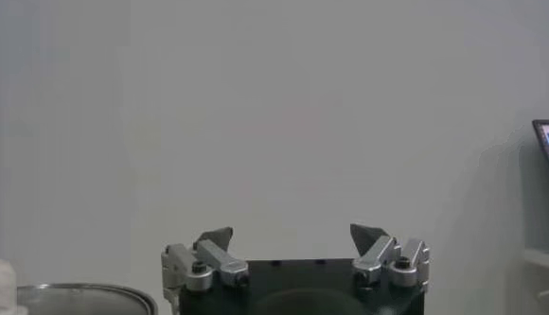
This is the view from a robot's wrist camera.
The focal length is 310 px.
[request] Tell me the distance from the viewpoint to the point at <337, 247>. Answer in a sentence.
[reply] The distance from the camera to the point at <337, 247> is 0.582 m.
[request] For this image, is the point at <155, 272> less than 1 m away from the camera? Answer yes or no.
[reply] yes
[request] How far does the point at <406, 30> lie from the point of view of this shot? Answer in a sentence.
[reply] From the look of it, the point at <406, 30> is 0.608 m from the camera.
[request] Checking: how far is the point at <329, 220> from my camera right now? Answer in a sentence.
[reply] The distance from the camera to the point at <329, 220> is 0.586 m.
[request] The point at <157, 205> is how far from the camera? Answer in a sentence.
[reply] The camera is separated from the point at <157, 205> by 0.605 m.
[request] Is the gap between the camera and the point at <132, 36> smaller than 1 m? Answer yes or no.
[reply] yes
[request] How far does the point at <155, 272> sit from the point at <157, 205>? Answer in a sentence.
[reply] distance from the point at <157, 205> to the point at <155, 272> is roughly 0.128 m
